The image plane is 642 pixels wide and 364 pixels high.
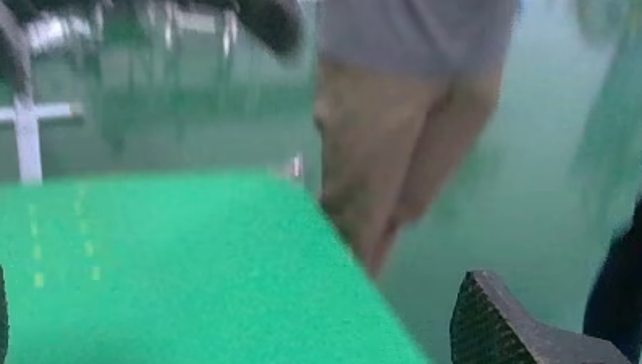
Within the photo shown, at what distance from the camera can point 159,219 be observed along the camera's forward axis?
107.4cm

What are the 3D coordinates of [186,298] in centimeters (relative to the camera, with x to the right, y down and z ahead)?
(-17.9, 15.5, 91.8)

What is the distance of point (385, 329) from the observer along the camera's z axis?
0.895m

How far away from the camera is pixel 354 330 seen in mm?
890

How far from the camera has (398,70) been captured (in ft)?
3.685

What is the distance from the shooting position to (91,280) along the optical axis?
93.6 cm

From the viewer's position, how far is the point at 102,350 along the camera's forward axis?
819 millimetres

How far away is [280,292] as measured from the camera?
94.1cm

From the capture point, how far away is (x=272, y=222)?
108.5 centimetres

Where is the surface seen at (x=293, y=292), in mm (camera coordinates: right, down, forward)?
(-39, 147, 943)

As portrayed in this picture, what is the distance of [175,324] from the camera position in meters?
0.870
